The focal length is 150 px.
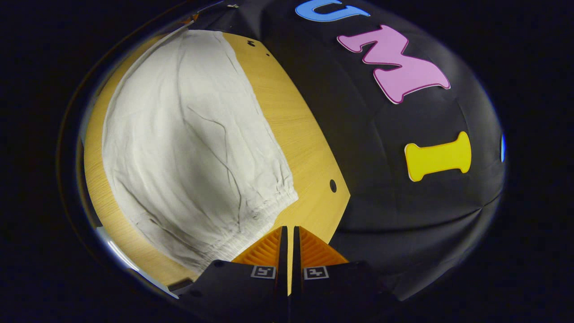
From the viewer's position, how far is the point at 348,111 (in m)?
0.47

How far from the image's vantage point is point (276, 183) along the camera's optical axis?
0.961 feet

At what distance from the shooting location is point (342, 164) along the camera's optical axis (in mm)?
621

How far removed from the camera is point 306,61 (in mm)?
471

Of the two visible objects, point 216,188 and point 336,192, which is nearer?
point 216,188

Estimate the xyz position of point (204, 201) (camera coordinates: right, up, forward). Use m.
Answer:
(-0.121, -0.059, 0.177)

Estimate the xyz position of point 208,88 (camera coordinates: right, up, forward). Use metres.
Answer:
(-0.174, 0.190, 0.237)

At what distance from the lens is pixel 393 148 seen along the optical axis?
411 millimetres

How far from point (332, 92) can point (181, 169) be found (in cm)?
56.1

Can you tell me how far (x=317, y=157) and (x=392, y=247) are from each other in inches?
22.53

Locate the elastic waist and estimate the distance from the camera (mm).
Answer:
(251, 220), 218 mm

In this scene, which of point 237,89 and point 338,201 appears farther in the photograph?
point 338,201

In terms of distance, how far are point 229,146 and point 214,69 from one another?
0.26 metres

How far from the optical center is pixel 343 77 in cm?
41.2

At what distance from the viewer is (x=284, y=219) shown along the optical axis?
29.7 cm

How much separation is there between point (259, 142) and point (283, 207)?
16.3 cm

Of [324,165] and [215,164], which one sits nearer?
[215,164]

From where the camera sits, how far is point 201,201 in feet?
0.57
